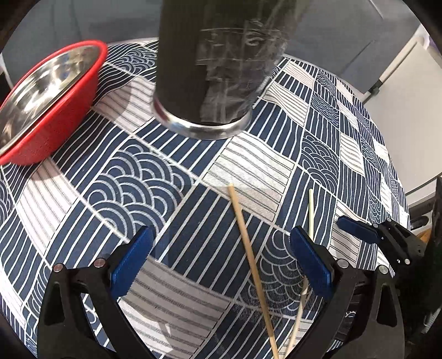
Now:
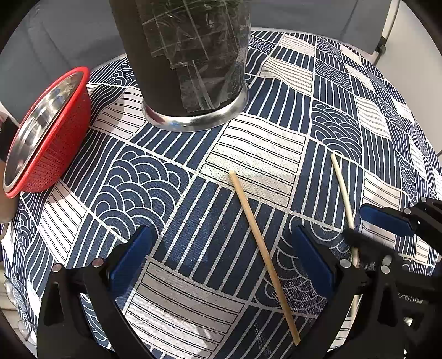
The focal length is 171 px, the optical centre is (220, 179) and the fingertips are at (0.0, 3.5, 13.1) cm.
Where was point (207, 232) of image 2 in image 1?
[204, 235]
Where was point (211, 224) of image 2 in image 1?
[208, 228]
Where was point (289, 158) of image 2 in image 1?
[279, 180]
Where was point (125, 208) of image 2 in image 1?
[123, 202]
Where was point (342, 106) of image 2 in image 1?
[328, 140]
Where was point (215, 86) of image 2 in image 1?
[234, 104]
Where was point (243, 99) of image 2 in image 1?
[246, 118]
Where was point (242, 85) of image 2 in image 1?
[250, 106]
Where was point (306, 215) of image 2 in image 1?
[286, 230]
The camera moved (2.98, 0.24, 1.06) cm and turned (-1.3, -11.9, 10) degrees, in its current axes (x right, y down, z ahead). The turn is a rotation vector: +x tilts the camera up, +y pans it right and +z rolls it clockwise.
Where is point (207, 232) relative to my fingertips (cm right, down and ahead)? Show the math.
In image 1: (204, 235)
Lens distortion: small
With the camera's turn undone = (204, 235) rotated by (1.3, 11.9, -10) degrees = (249, 230)
Parallax in x = 249 - 207 = 42 px
Pixels from centre = 249 - 220 = 29 px
Depth = (focal length × move right - pixels from centre × move ahead) / parallax = (171 × 2.98 - 29 × 1.06) / 42 = (509.58 - 30.74) / 42 = 478.84 / 42 = 11.4 cm
Right of the camera ≈ -0.9 cm
Down from the camera ≈ 3.7 cm
Offset = (right, down, depth) - fingertips = (-0.9, 3.7, 11.4) - (0.0, 3.5, 13.1) = (-0.9, 0.2, -1.7) cm
Is that point where the fingertips would close? yes
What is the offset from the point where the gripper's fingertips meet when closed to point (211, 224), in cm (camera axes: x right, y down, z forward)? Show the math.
In image 1: (208, 228)
Lens distortion: small
With the camera's turn undone = (208, 228) rotated by (1.3, 11.9, -10) degrees = (252, 223)
Parallax in x = 252 - 211 = 41 px
Pixels from centre = 252 - 220 = 32 px
Depth = (focal length × move right - pixels from centre × move ahead) / parallax = (171 × 2.98 - 32 × 1.06) / 41 = (509.58 - 33.92) / 41 = 475.66 / 41 = 11.6 cm
Right of the camera = (x - centre x) × depth / focal length = (211 - 220) × 11.6 / 171 = -0.6 cm
Down from the camera = (y - centre y) × depth / focal length = (224 - 179) × 11.6 / 171 = 3.1 cm
Offset = (right, down, depth) - fingertips = (-0.6, 3.1, 11.6) - (0.0, 3.5, 13.1) = (-0.6, -0.4, -1.5) cm
Is that point where the fingertips would close? yes
